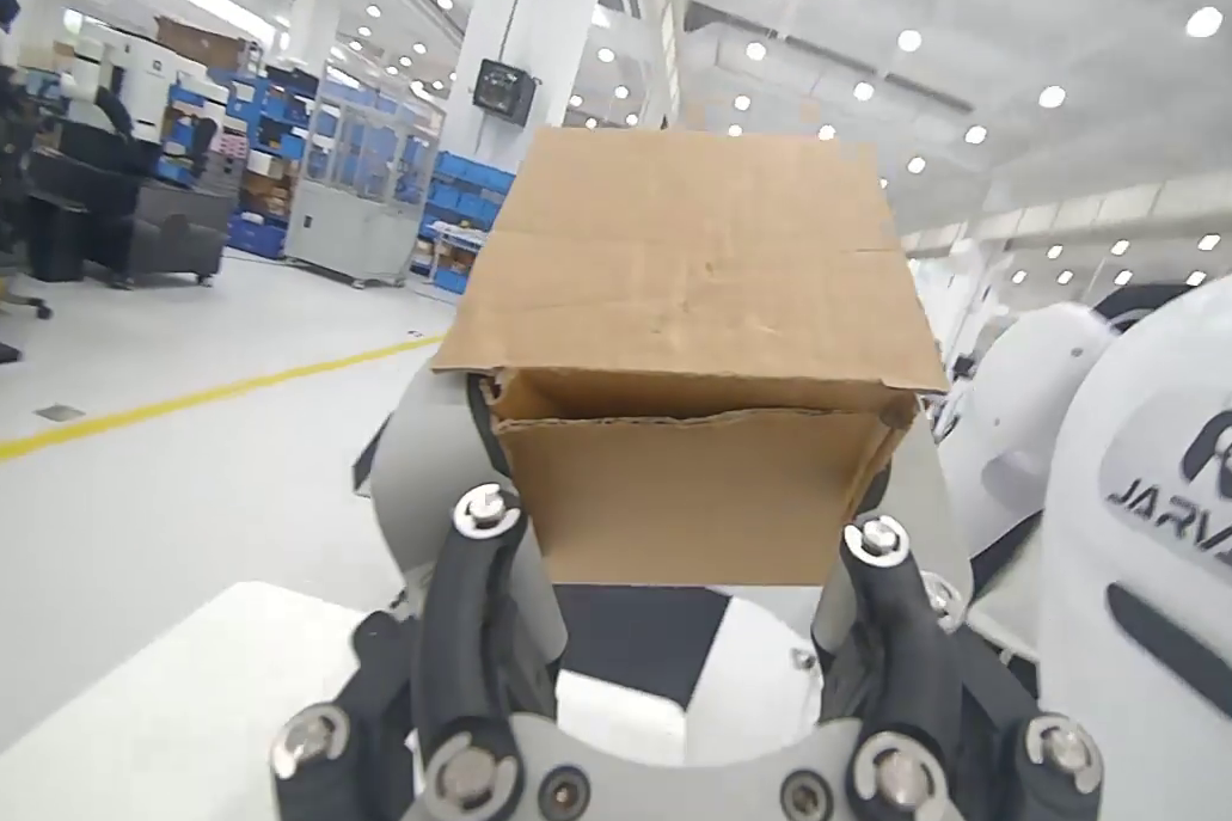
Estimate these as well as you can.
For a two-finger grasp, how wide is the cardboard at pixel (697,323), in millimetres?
88

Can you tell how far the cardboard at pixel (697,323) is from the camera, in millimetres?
101

